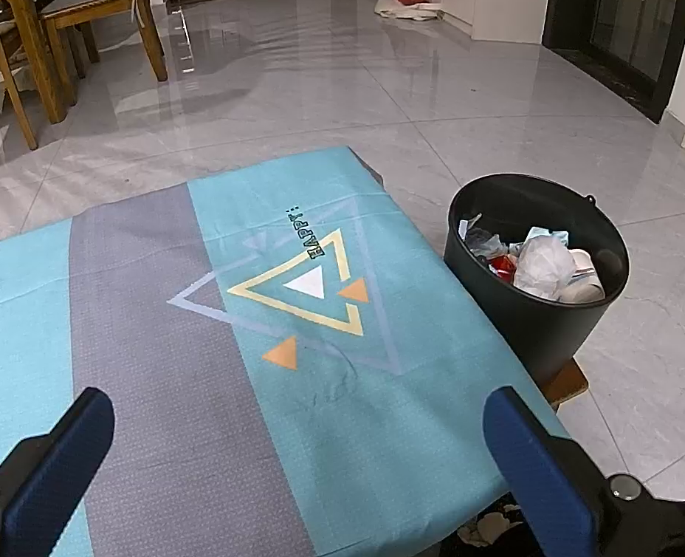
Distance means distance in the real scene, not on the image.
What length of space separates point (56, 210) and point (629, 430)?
1415mm

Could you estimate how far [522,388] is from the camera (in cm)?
37.3

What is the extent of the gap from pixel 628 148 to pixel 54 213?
6.079ft

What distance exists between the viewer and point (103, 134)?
1.33 meters

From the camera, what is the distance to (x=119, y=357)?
0.38m

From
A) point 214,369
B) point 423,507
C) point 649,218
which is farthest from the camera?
point 649,218

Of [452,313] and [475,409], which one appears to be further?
[452,313]

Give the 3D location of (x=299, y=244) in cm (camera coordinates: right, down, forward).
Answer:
(-4.7, -3.7, 49.3)

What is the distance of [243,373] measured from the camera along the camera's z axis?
14.96 inches

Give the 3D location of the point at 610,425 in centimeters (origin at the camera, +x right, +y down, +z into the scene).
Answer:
(47.1, 25.5, 66.0)

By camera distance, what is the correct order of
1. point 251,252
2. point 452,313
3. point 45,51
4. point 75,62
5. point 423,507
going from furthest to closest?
point 75,62 > point 45,51 > point 251,252 > point 452,313 > point 423,507

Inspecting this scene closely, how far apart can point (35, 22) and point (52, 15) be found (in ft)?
0.38

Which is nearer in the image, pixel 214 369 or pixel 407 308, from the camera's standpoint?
pixel 214 369

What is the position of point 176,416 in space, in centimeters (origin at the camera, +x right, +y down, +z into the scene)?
(-13.6, 11.6, 34.7)

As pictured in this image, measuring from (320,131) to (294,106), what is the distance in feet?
0.66

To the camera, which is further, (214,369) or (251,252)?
(251,252)

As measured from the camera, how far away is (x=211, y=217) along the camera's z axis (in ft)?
1.71

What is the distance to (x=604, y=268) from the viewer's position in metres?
0.48

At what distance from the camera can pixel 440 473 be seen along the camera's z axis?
32.1 cm

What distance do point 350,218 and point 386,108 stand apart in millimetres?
1036

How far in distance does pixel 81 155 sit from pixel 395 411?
1.33 metres

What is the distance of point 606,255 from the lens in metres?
0.48

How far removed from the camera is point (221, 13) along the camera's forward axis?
2.44 m
